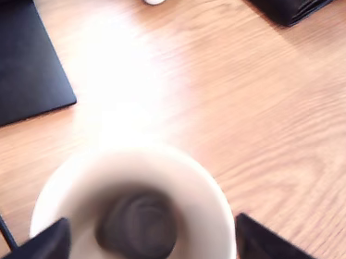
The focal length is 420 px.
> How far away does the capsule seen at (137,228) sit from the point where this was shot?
about 21.3 centimeters
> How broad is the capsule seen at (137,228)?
about 4.0 centimeters
